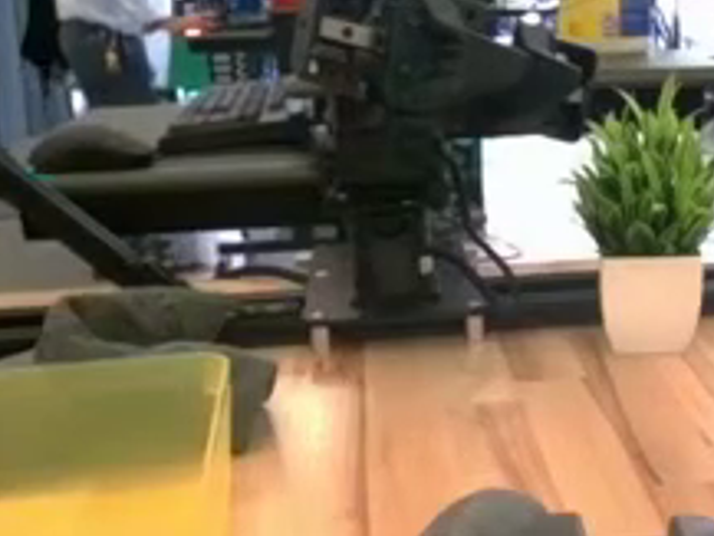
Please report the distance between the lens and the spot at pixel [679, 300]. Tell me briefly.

67.4 cm or so.

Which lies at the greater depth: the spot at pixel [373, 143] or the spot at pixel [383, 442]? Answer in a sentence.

The spot at pixel [373, 143] is the farther one.

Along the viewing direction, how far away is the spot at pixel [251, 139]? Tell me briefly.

Roughly 109.4 cm.

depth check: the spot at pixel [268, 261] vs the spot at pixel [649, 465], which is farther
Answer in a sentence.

The spot at pixel [268, 261] lies farther out.

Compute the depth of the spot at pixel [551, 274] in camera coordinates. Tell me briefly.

Roughly 79.5 cm from the viewpoint.

